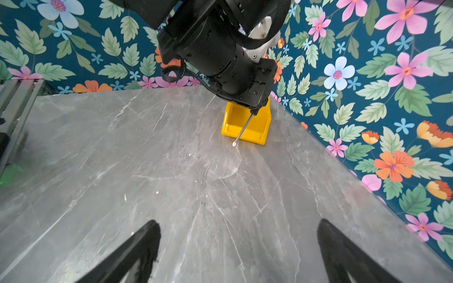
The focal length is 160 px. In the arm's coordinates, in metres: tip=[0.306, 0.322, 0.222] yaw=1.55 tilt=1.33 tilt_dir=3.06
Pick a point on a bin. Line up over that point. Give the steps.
Bin: pixel (254, 137)
Going straight down, the gripper lands: below the image
Offset right in the image ≈ 0.093 m
Offset up in the image ≈ 0.275 m
Image right, in the arm's axes = (cos(yaw), sin(yaw)) = (cos(1.55), sin(1.55)) = (0.021, 1.000)
Image up, in the arm's axes = (-sin(yaw), cos(yaw)) = (-1.000, 0.021)
Move = offset right * image right + offset up * image up = 0.093 * (0.021, 1.000) + 0.275 * (-1.000, 0.021) = (-0.273, 0.099) m
Goal = tip + move = (0.306, 0.322) + (-0.273, 0.099) = (0.033, 0.421) m
Distance to move = sqrt((-0.273)^2 + 0.099^2) = 0.290 m
Lined up already (within 0.02 m)? 0.290 >= 0.02, so no
